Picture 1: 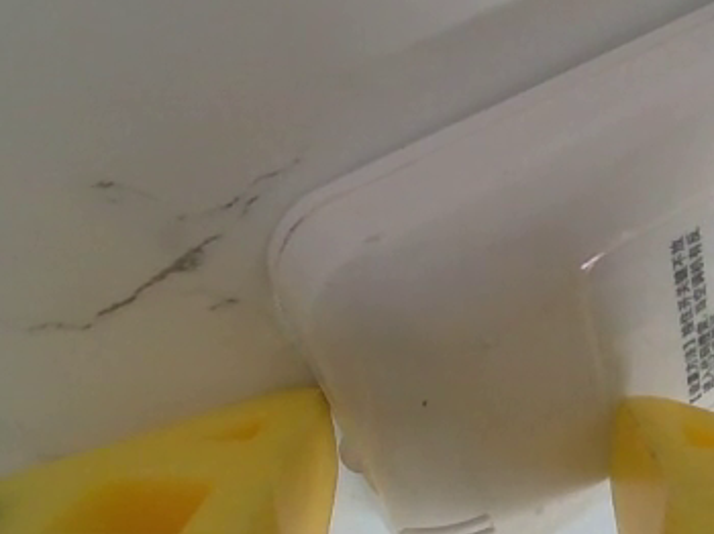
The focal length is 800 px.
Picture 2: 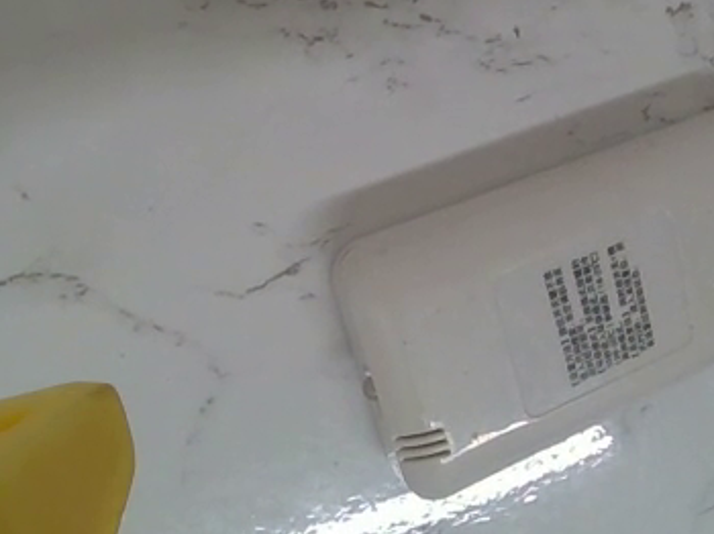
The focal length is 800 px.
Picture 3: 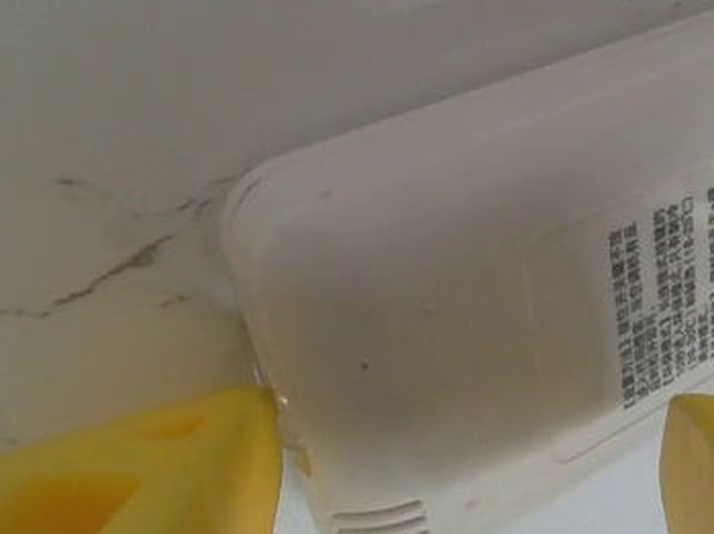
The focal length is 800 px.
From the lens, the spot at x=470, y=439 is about 9 cm away.
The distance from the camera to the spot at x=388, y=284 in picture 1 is 7 cm.
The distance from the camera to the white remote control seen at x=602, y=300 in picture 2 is 16 cm.
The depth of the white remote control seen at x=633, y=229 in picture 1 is 8 cm.
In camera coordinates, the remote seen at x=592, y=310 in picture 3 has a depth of 9 cm.
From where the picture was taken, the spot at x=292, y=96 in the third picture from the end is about 8 cm away.
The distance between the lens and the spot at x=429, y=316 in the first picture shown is 7 cm.
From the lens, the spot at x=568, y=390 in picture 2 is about 16 cm away.
